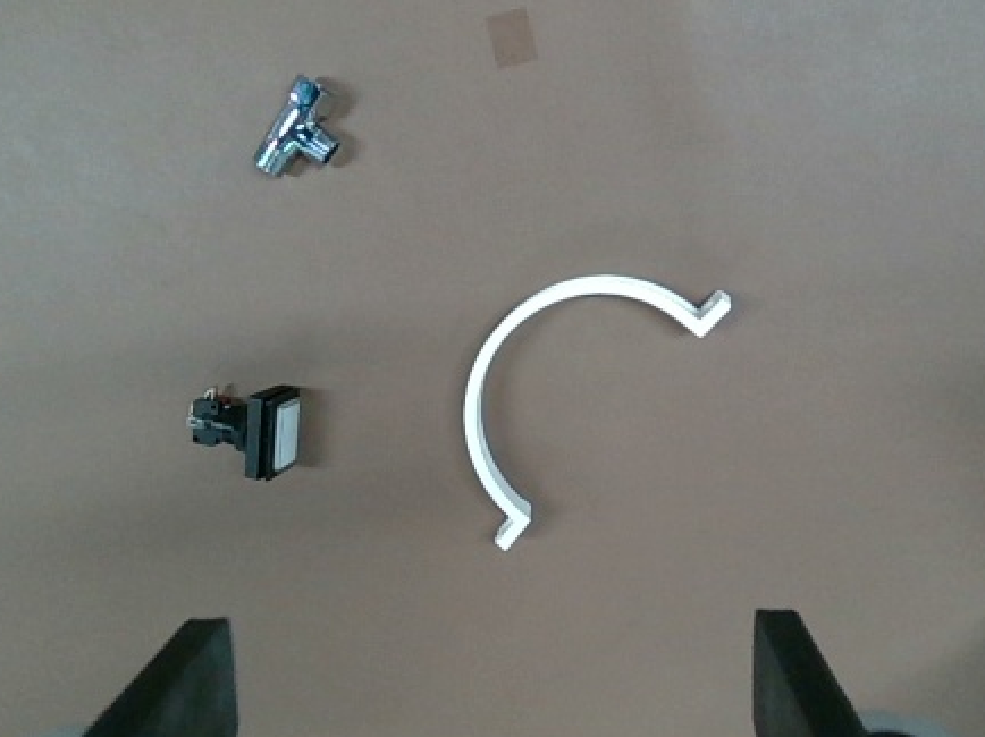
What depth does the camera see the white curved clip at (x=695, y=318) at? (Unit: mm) 493 mm
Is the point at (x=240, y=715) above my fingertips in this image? no
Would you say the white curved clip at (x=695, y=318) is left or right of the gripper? right
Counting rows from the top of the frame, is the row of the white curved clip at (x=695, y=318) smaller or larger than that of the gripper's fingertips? smaller
